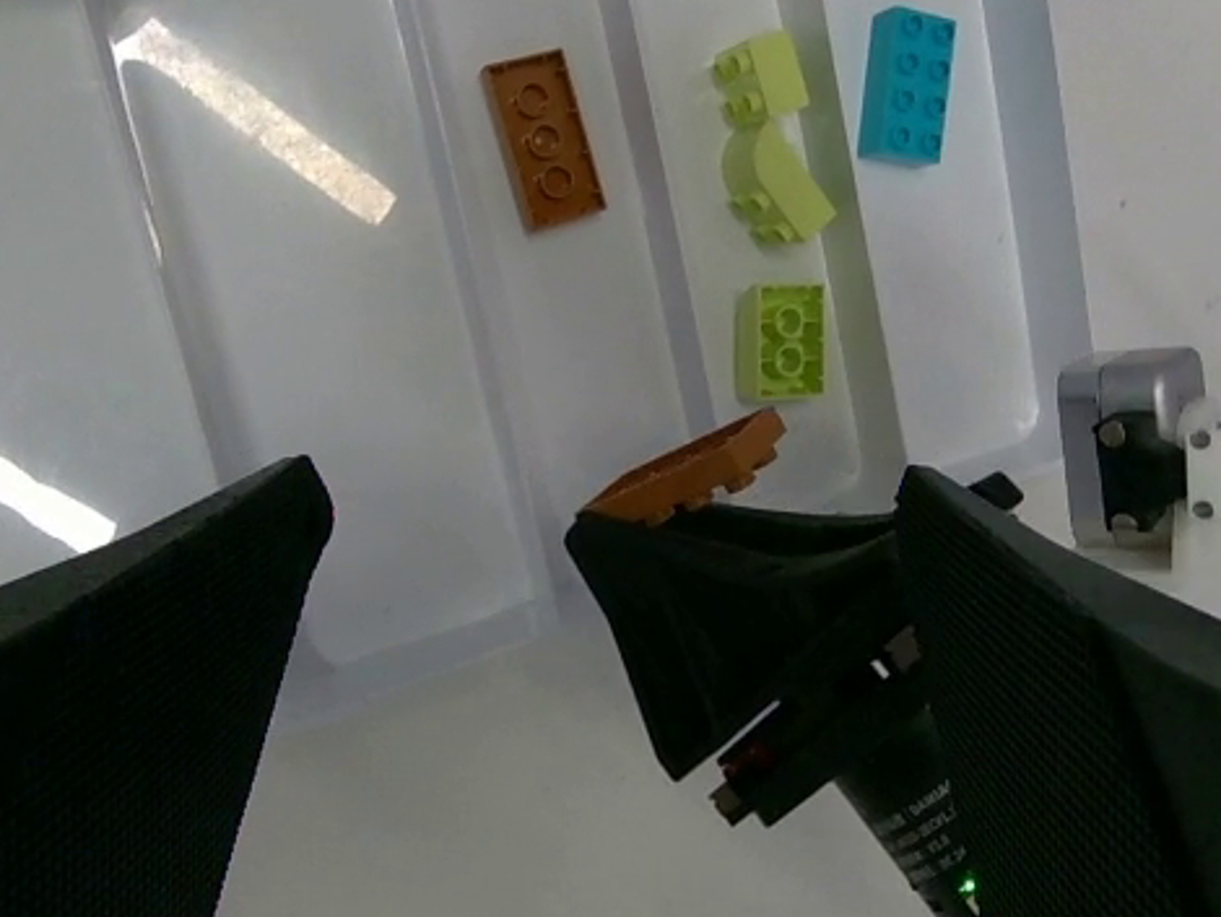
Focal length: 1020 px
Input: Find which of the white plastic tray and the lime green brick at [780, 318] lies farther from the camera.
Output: the lime green brick
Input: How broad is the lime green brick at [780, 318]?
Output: 3.8 cm
